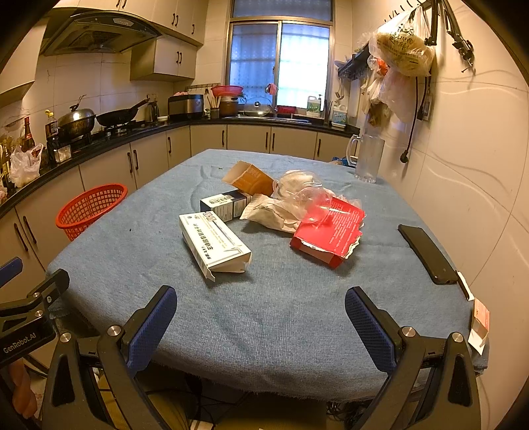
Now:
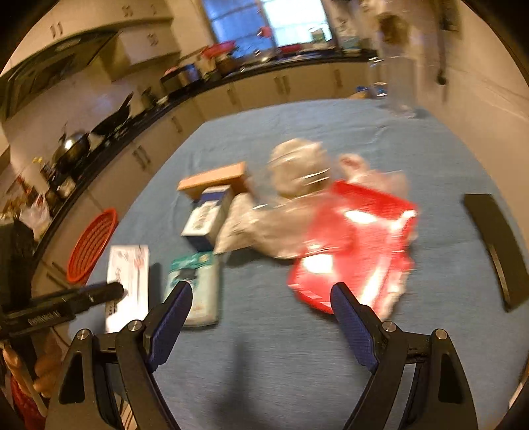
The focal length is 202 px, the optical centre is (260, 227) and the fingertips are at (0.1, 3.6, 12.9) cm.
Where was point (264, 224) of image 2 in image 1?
[278, 207]
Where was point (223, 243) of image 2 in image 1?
[249, 213]
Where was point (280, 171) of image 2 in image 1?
[288, 185]
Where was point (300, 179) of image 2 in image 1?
[301, 190]
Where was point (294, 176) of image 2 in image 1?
[296, 189]
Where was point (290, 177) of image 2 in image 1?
[294, 189]
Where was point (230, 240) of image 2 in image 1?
[254, 212]
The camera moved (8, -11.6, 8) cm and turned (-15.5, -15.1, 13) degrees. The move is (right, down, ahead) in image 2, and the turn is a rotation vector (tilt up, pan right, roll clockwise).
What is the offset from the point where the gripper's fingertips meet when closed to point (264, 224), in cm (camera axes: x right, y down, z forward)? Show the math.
In image 1: (278, 207)
Lens distortion: small
Without the rotation = (278, 207) rotated by (15.5, 15.1, -13) degrees = (325, 135)
Shift in y = 135 - 224 = -89 px
Pixels from centre = 135 - 227 = -92 px
Depth = (focal length * move down - pixels from centre * move ahead) / shift = (202 * (-11.6) - (-92) * 8) / (-89) = (-2343.2 - (-736)) / (-89) = -1607.2 / (-89) = 18.1 cm
Right of the camera = (x - centre x) * depth / focal length = (264 - 260) * 18.1 / 202 = 0.4 cm
Down from the camera = (y - centre y) * depth / focal length = (224 - 227) * 18.1 / 202 = -0.3 cm
From the fingertips = (right, down, depth) - fingertips = (0.4, -0.3, 18.1) - (0.1, 3.6, 12.9) = (0.3, -3.9, 5.2) cm
Would closing now pinch that exact spot? no
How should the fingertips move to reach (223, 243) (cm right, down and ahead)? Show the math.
In image 1: (249, 213)
Lens distortion: small
Without the rotation = (249, 213) rotated by (15.5, 15.1, -13) degrees = (294, 152)
Shift in y = 152 - 243 = -91 px
Pixels from centre = 152 - 227 = -75 px
Depth = (focal length * move down - pixels from centre * move ahead) / shift = (202 * (-11.6) - (-75) * 8) / (-91) = (-2343.2 - (-600)) / (-91) = -1743.2 / (-91) = 19.2 cm
Right of the camera = (x - centre x) * depth / focal length = (223 - 260) * 19.2 / 202 = -3.5 cm
Down from the camera = (y - centre y) * depth / focal length = (243 - 227) * 19.2 / 202 = 1.5 cm
From the fingertips = (right, down, depth) - fingertips = (-3.5, 1.5, 19.2) - (0.1, 3.6, 12.9) = (-3.6, -2.1, 6.3) cm
Would closing now pinch that exact spot? no
